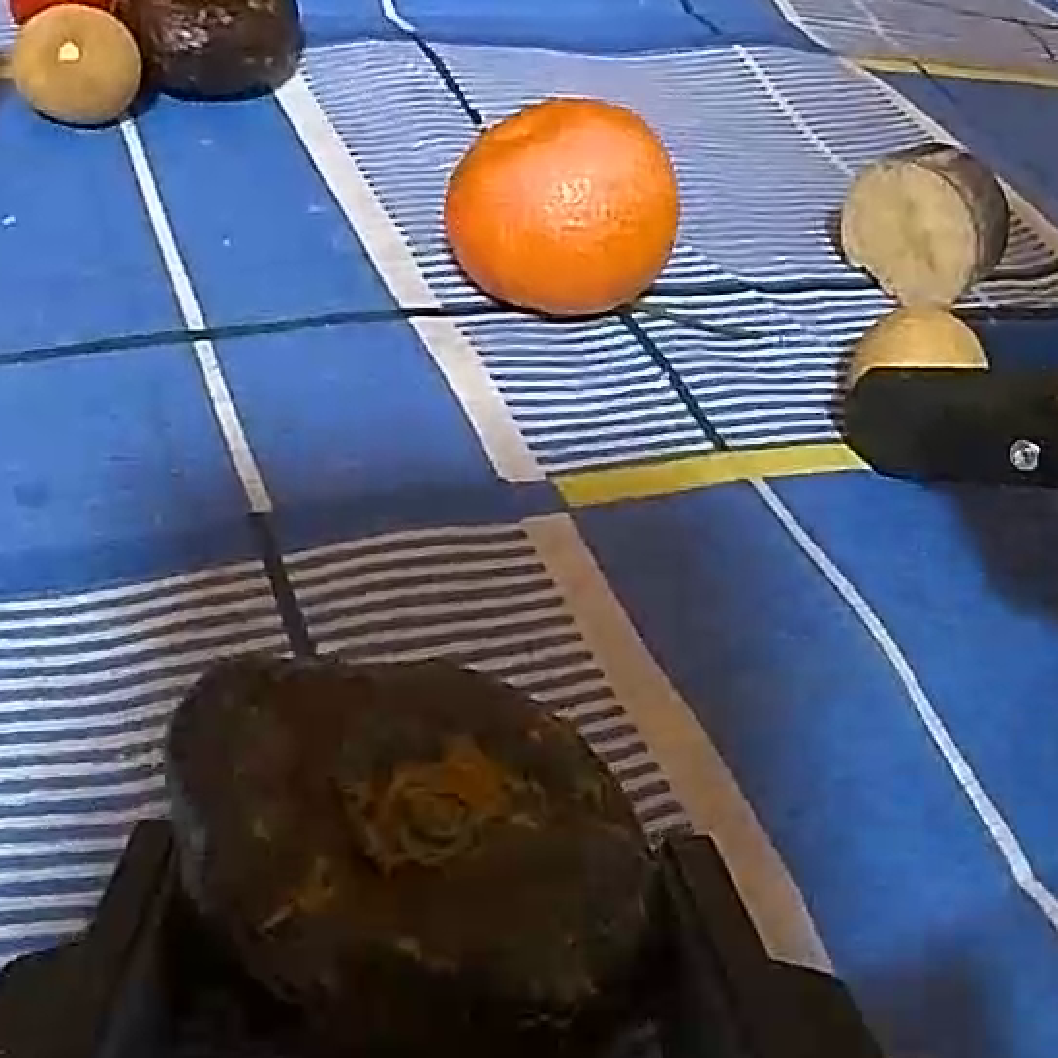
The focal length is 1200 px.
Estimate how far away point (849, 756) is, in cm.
14.8
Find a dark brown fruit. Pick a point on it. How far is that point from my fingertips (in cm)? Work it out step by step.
Where the fingertips would meet: pixel (416, 856), depth: about 13.1 cm
Dark brown fruit: pixel (421, 902), depth: about 10.0 cm
Forward = object depth - fingertip depth = 10.0 - 13.1 = -3.1 cm
Right of the fingertips: about 0.0 cm
Down from the fingertips: about -0.4 cm
Total distance = sqrt(forward^2 + right^2 + down^2) = sqrt((-3.1)^2 + 0.0^2 + (-0.4)^2) = 3.1 cm
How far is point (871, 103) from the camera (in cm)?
30.1
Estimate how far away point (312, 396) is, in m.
0.185
